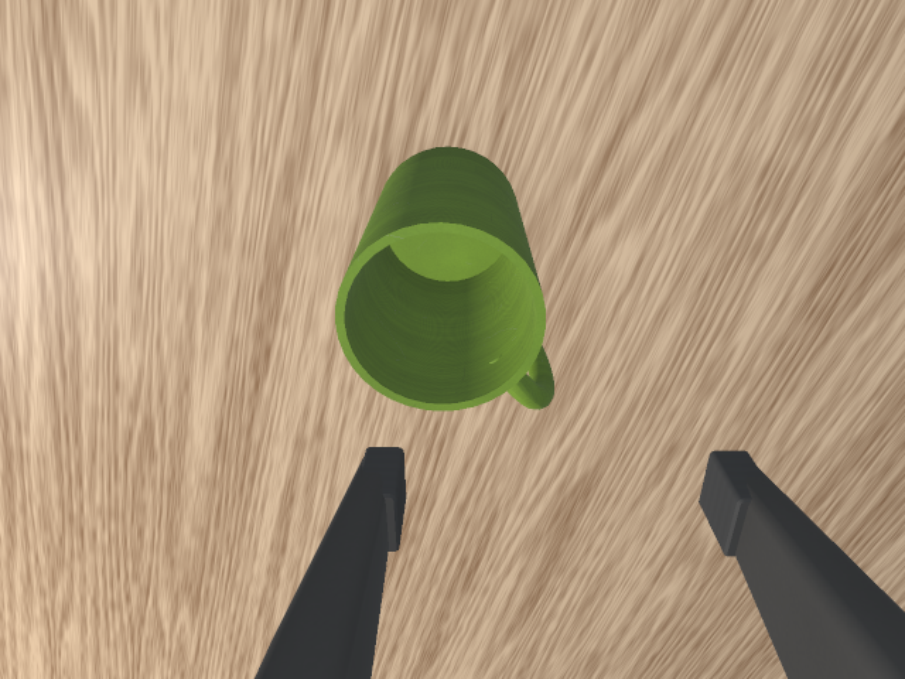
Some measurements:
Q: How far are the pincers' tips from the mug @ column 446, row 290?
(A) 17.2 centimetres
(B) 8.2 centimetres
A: A
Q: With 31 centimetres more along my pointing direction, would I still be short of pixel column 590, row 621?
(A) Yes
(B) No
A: B
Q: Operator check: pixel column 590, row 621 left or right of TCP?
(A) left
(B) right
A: B
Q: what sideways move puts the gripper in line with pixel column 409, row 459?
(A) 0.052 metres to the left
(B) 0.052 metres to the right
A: A
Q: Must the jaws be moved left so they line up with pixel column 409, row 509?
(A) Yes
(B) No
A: A
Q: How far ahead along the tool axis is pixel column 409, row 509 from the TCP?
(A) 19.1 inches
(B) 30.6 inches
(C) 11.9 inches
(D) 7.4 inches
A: D
